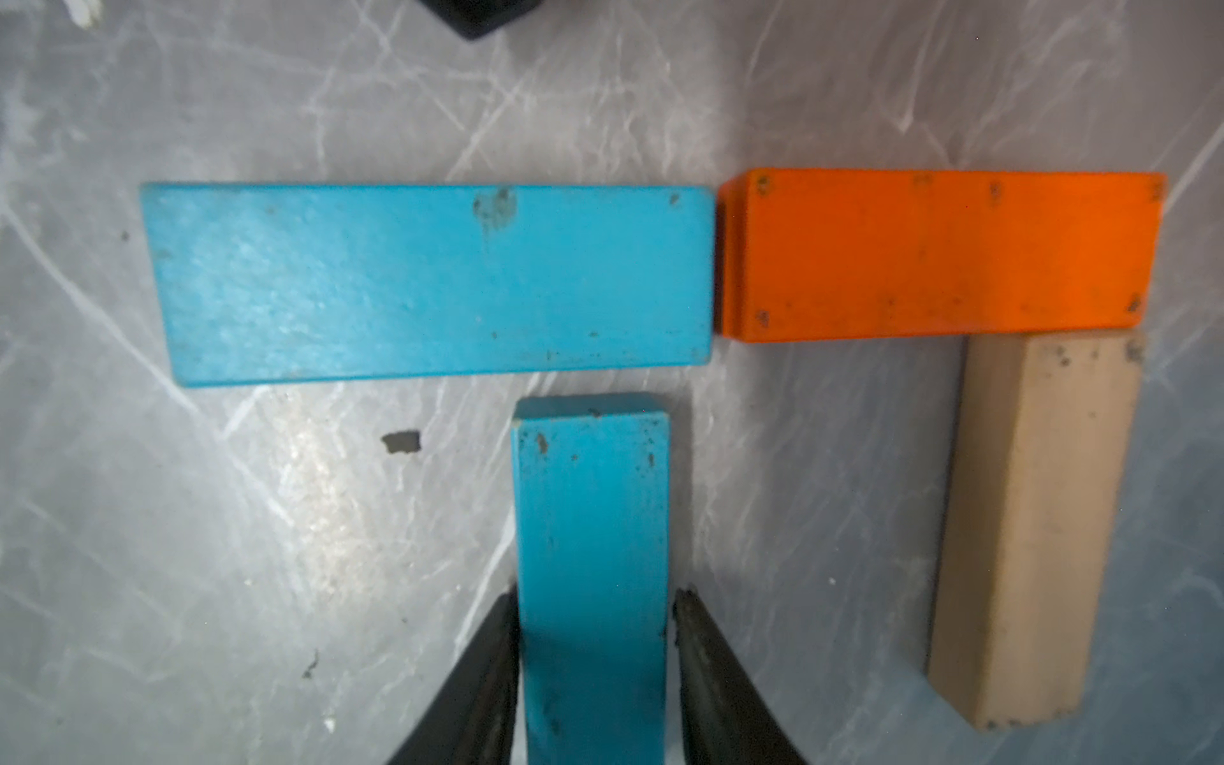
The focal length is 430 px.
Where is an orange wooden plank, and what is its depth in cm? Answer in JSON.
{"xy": [939, 255], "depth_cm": 8.1}
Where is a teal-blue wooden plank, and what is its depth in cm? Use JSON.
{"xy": [588, 502], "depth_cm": 8.0}
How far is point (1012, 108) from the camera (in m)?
0.094
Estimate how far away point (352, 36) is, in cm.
7.6
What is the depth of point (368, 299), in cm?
7.0
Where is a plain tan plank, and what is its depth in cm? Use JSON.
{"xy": [1040, 522], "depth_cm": 9.5}
